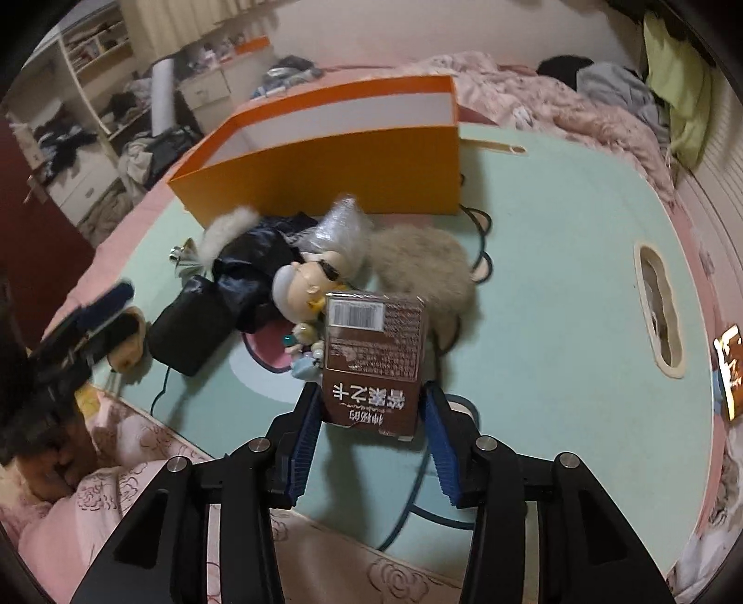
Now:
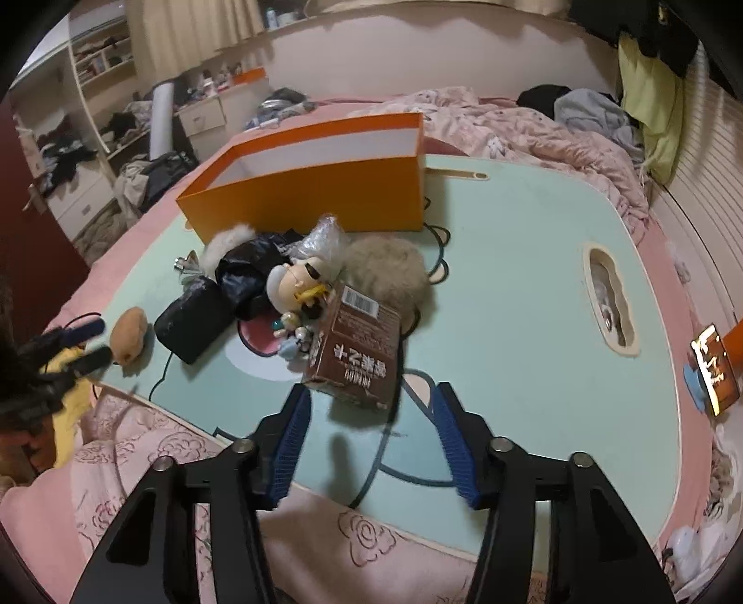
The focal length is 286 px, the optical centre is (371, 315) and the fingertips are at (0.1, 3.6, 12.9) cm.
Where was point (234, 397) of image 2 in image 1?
[241, 418]
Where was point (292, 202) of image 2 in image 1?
[303, 180]
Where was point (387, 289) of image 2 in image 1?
[426, 301]
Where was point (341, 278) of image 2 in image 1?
[364, 275]
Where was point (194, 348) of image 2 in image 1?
[193, 360]
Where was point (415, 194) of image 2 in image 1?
[449, 170]
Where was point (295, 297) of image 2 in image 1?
[309, 305]
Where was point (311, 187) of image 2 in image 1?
[326, 162]
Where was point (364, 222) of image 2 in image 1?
[389, 203]
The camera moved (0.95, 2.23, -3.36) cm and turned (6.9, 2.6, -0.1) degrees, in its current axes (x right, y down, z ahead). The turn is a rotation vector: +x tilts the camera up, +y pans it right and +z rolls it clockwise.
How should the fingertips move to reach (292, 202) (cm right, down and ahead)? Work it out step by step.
In image 1: (303, 180)
Lens distortion: too large to triangulate
Depth ~ 21.4 cm
Right of the camera ~ -6.4 cm
Down from the camera ~ -9.2 cm
From the fingertips = (right, down, depth) - fingertips = (-6.4, -9.2, 21.4) - (0.1, 3.6, 12.9) = (-6.5, -12.8, 8.5) cm
Between the fingers? no
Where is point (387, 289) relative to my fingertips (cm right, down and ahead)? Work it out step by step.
In image 1: (426, 301)
Lens distortion: small
Without the rotation = (426, 301) rotated by (-6.9, -2.6, 0.1) degrees = (413, 336)
Shift in y = 336 - 289 = 47 px
Pixels from centre = 336 - 315 = 21 px
Depth = (focal length * move down - pixels from centre * move ahead) / shift = (286 * 2.23 - 21 * (-3.36)) / 47 = (637.78 - (-70.56)) / 47 = 708.34 / 47 = 15.1 cm
Right of the camera = (x - centre x) * depth / focal length = (387 - 371) * 15.1 / 286 = 0.8 cm
Down from the camera = (y - centre y) * depth / focal length = (289 - 315) * 15.1 / 286 = -1.4 cm
From the fingertips = (right, down, depth) - fingertips = (0.8, -1.4, 15.1) - (0.1, 3.6, 12.9) = (0.7, -5.0, 2.2) cm
Between the fingers? no
